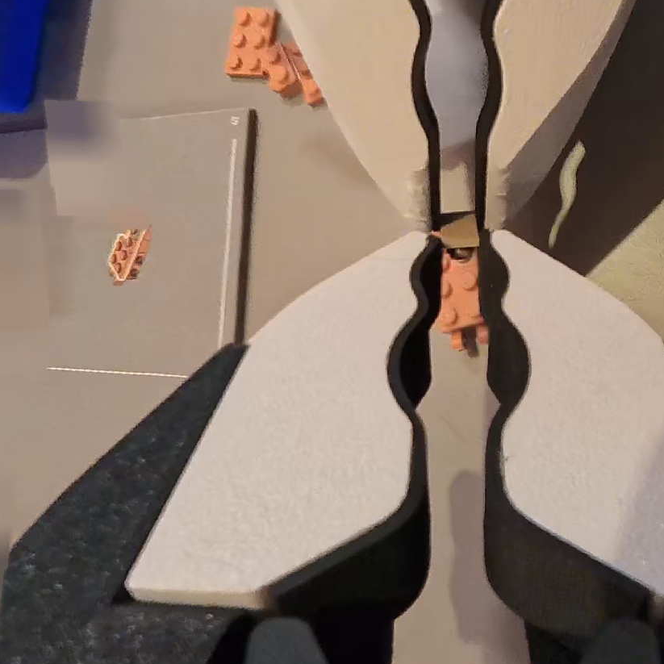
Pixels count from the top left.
estimated 3D distance, pixel [163, 348] to the orange studded brick assembly at [461, 298]: 4.4 in
depth to pixel [200, 109]: 9.6 in
depth at the orange studded brick assembly at [461, 298]: 7.2 in
pixel [242, 383] distance to camera: 3.6 in
distance from camera to pixel [222, 136]: 9.2 in
depth reading for pixel [163, 348]: 9.5 in
